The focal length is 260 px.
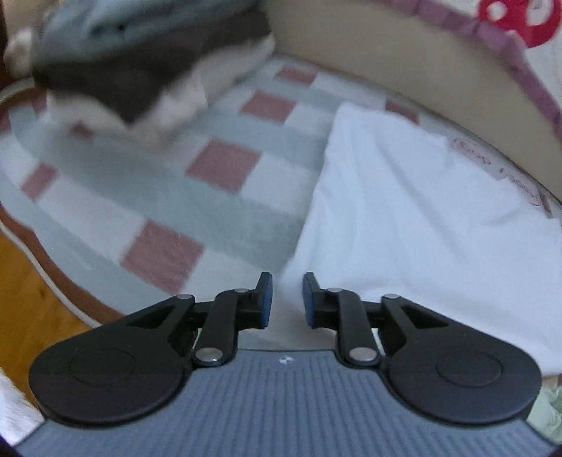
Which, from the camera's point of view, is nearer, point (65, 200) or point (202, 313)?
point (202, 313)

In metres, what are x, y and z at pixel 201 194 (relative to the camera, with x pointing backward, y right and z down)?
(-0.252, -0.082, -0.032)

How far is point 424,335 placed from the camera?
0.067 metres

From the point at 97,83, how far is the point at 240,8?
0.826 ft

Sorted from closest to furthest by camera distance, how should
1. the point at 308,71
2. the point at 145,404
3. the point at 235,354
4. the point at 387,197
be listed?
1. the point at 145,404
2. the point at 235,354
3. the point at 387,197
4. the point at 308,71

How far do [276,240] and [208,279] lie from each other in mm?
70

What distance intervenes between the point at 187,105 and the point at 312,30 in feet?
1.100

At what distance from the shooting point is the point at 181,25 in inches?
7.90

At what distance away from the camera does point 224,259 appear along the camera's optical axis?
22.2 cm

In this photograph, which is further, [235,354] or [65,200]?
[65,200]

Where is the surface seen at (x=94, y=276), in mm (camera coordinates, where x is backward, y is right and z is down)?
(-188, -168, 43)

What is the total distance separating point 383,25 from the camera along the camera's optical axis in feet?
1.147

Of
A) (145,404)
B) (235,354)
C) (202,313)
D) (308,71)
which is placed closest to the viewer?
(145,404)

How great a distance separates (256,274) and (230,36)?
1.055 feet

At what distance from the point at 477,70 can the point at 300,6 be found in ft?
1.166

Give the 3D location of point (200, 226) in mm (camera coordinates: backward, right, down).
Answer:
(-234, -76, -1)

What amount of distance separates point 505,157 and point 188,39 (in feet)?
2.131

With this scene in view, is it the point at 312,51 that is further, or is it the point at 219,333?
the point at 312,51

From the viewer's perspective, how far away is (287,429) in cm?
4.1

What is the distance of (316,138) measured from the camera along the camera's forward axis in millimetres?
326

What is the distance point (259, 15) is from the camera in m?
0.342

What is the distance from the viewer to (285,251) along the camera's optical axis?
23.5 cm

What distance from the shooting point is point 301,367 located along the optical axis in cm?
5.9
